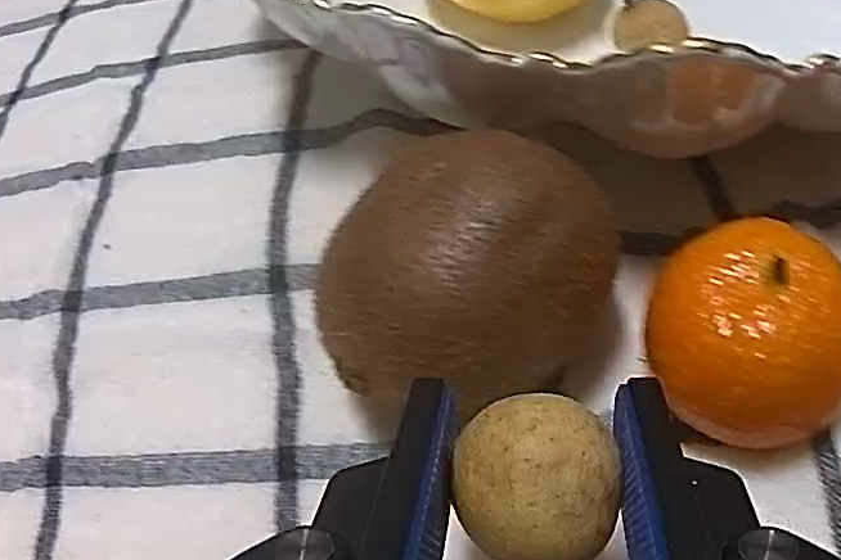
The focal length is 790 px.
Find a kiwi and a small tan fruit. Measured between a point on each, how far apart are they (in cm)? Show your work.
Kiwi: at (467, 270), depth: about 14.2 cm
Small tan fruit: at (539, 466), depth: about 10.3 cm
Difference in the image plane: about 2.7 cm
Depth difference = 14.2 - 10.3 = 3.9 cm
Straight-line distance = sqrt(difference in the image plane^2 + depth difference^2) = sqrt(2.7^2 + 3.9^2) = 4.7 cm
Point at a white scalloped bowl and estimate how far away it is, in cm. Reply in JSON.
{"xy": [832, 21], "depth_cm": 24.8}
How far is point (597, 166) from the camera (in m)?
0.220
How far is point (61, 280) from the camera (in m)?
0.195
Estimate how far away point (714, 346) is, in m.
0.145
